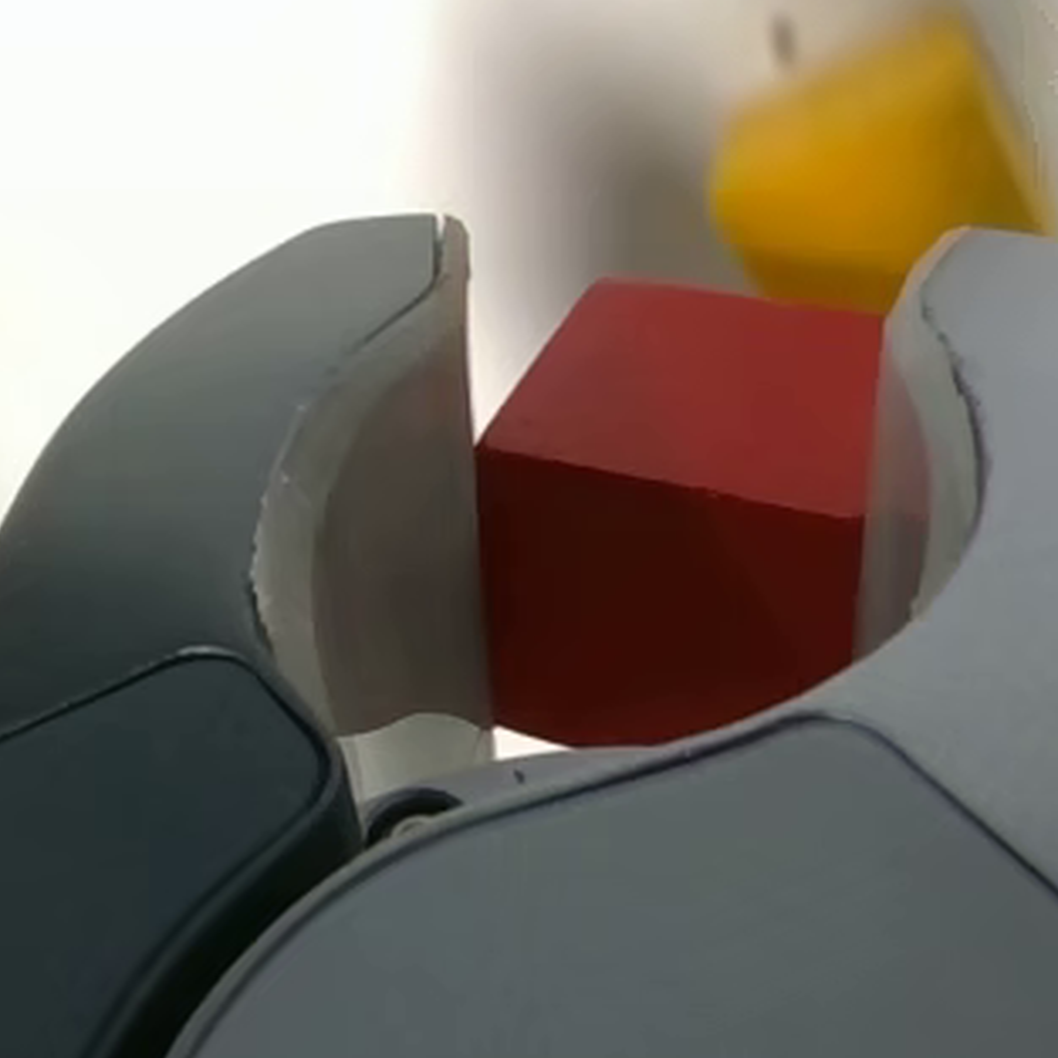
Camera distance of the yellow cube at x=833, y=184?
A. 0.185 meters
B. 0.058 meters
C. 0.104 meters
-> A.
